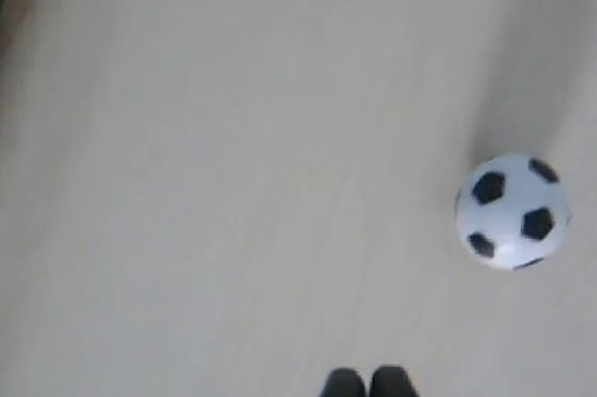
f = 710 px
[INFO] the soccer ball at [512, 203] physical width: 3.4 centimetres
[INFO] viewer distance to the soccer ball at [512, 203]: 20.8 centimetres
